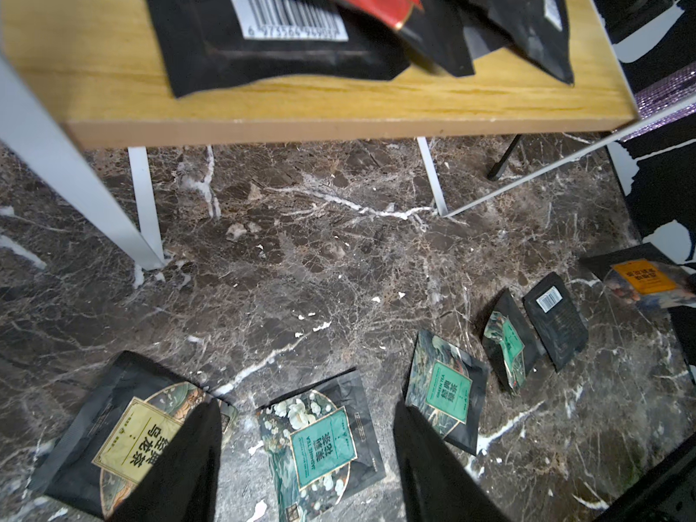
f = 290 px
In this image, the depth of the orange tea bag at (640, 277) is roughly 41 cm.
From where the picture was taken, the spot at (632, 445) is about 40 cm away.
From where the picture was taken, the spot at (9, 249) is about 16 cm away.
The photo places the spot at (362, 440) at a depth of 24 cm.
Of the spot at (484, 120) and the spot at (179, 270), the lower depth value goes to the spot at (484, 120).
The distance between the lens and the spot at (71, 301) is 17 cm.
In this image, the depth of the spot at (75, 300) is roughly 17 cm.
